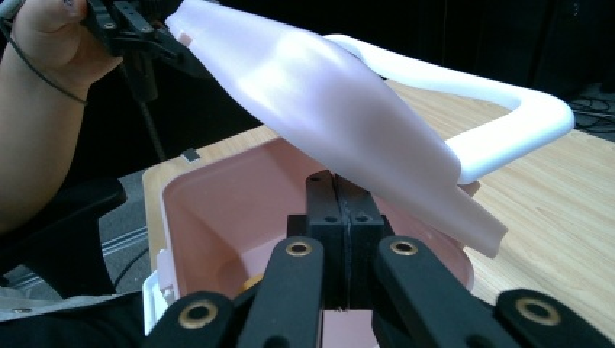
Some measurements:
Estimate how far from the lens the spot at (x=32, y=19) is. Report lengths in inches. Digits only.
9.7
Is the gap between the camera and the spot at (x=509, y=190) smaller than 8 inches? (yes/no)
no
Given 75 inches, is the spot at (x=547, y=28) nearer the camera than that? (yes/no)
yes
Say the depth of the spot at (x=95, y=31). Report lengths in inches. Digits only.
9.0
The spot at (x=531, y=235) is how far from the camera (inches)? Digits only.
12.8
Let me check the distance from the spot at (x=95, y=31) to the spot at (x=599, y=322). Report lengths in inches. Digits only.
17.7
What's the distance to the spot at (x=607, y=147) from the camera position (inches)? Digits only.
16.4
